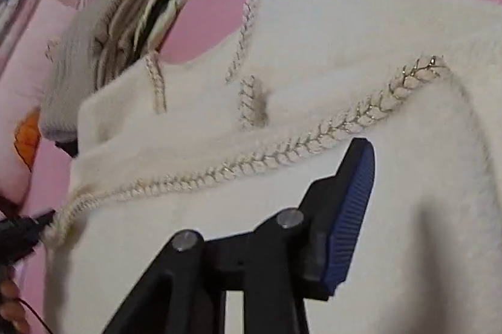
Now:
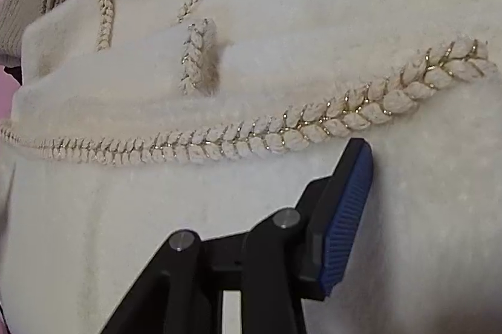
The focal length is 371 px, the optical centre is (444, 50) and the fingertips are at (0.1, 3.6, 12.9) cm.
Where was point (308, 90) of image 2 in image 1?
[333, 107]
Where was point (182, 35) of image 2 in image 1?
[236, 89]
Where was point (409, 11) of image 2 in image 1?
[400, 47]
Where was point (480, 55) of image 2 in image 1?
[438, 64]
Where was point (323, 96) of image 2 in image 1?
[343, 109]
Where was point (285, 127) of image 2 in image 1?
[320, 134]
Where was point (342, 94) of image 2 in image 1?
[355, 105]
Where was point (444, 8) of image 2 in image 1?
[422, 40]
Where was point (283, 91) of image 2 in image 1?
[317, 112]
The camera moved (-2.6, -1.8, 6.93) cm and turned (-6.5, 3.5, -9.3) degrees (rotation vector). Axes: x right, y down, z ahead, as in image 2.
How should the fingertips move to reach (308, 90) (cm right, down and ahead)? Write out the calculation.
In image 1: (333, 107)
Lens distortion: small
With the camera's turn undone = (333, 107) rotated by (6.5, -3.5, 9.3) degrees = (304, 45)
Disparity in y = 45 - 90 = -45 px
Pixels from centre = 45 - 50 = -5 px
Depth = (focal length · move down - pixels from centre · move ahead) / disparity = (371 · (-1.8) - (-5) · 6.93) / (-45) = (-667.8 - (-34.65)) / (-45) = -633.15 / (-45) = 14.1 cm
Right of the camera ≈ -5.5 cm
Down from the camera ≈ 1.6 cm
Offset = (right, down, depth) - fingertips = (-5.5, 1.6, 14.1) - (0.1, 3.6, 12.9) = (-5.6, -2.0, 1.2) cm
Is that point where the fingertips would close? no
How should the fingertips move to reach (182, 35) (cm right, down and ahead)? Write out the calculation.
In image 1: (236, 89)
Lens distortion: too large to triangulate
Estimated depth ≈ 17.1 cm
Right of the camera ≈ -14.7 cm
Down from the camera ≈ -0.8 cm
Offset = (right, down, depth) - fingertips = (-14.7, -0.8, 17.1) - (0.1, 3.6, 12.9) = (-14.8, -4.4, 4.2) cm
Is that point where the fingertips would close? no
